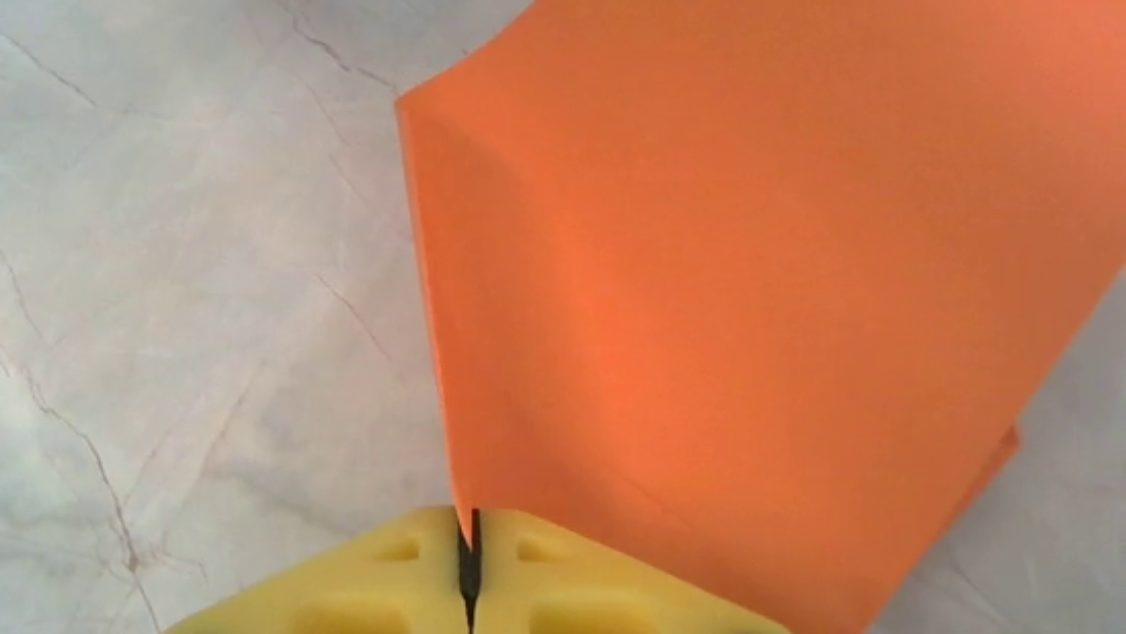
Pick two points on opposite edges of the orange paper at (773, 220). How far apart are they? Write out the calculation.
True size ~ 11.3 cm
Edges: (462, 63), (1053, 362)
Apparent size = sqrt((1053 - 462)**2 + (362 - 63)**2) = 662 px
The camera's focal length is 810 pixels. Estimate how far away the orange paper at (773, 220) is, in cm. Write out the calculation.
Distance from the camera = focal length * true size / apparent size = 810 * 11.3 / 662 = 13.8 cm
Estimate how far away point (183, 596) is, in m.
0.123
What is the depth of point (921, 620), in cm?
10.5
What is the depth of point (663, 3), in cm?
16.0
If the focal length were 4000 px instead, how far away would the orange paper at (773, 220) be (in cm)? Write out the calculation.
Distance from the camera = focal length * true size / apparent size = 4000 * 11.3 / 662 = 68.3 cm
